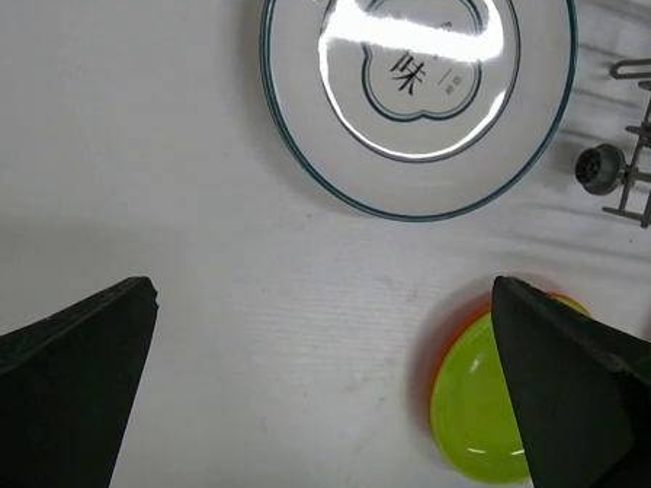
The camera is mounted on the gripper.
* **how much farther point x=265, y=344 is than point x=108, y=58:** 6.8 centimeters
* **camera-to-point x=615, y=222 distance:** 42.5 centimeters
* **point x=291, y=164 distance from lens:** 35.0 centimeters
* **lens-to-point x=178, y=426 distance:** 37.6 centimeters
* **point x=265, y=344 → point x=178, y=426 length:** 7.7 centimeters
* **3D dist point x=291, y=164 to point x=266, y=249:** 5.5 centimeters
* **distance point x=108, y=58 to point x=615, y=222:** 36.9 centimeters
